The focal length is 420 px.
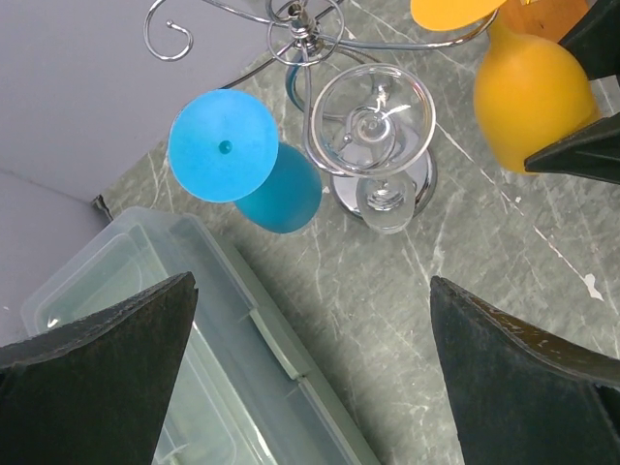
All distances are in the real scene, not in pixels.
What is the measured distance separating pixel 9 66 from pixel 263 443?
1.759 feet

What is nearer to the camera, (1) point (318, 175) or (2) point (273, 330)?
(1) point (318, 175)

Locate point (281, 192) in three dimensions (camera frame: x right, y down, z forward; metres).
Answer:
(-0.024, -0.034, 0.356)

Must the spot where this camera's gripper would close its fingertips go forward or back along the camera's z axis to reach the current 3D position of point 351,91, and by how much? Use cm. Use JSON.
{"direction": "forward", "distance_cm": 9.4}

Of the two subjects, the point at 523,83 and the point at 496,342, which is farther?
the point at 523,83

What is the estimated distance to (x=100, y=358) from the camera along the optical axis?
9.0cm

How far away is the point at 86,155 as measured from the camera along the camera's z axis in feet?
2.272

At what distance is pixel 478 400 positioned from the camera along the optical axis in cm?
9.9

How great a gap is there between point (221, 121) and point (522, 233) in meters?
0.408

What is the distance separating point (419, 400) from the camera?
514 mm

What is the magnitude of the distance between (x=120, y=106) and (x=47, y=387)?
2.190ft

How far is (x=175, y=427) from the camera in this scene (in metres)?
0.384

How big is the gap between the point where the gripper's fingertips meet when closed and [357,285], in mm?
429

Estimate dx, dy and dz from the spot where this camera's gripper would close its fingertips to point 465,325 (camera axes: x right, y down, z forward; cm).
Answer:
(4.1, 0.6, -4.1)

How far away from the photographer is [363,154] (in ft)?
0.778

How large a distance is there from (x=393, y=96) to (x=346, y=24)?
0.497 m

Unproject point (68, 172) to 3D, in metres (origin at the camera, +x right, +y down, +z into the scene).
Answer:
(-0.398, -0.098, 0.703)

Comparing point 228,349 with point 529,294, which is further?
point 529,294

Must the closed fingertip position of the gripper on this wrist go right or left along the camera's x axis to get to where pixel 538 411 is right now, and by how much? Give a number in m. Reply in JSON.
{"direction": "right", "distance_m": 0.040}

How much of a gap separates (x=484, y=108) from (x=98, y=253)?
1.328 ft

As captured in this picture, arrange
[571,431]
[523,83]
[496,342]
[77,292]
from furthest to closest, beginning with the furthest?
1. [77,292]
2. [523,83]
3. [496,342]
4. [571,431]

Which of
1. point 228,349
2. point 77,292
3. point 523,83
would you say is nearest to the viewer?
point 523,83

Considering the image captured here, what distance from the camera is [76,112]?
624mm

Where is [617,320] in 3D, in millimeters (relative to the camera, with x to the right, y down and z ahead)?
(354, 101, 461)

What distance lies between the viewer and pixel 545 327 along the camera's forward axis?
0.484 m

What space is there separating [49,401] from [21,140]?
0.675 meters

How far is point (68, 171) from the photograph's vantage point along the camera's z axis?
703 millimetres
